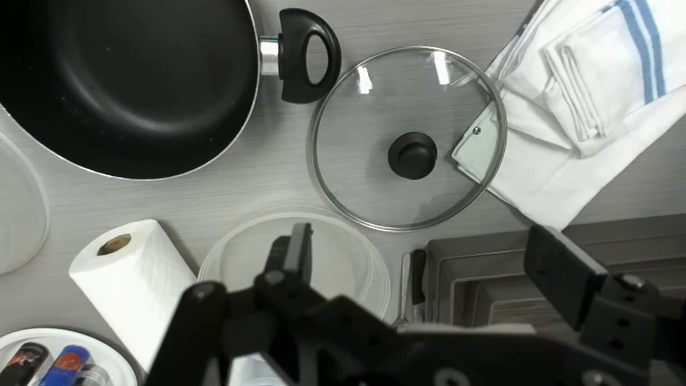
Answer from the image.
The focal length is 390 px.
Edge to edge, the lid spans 24.9 centimetres.
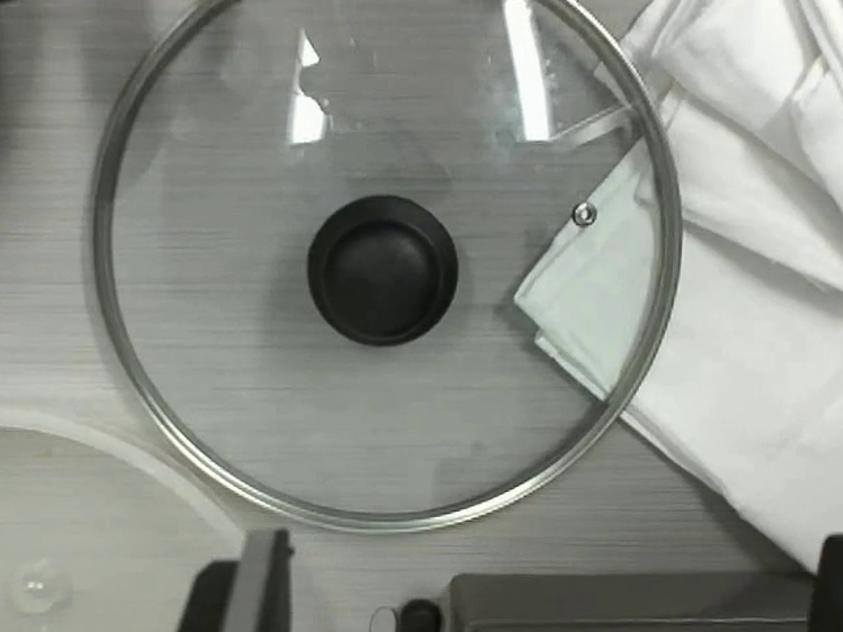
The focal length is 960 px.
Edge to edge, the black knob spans 5.9 centimetres.
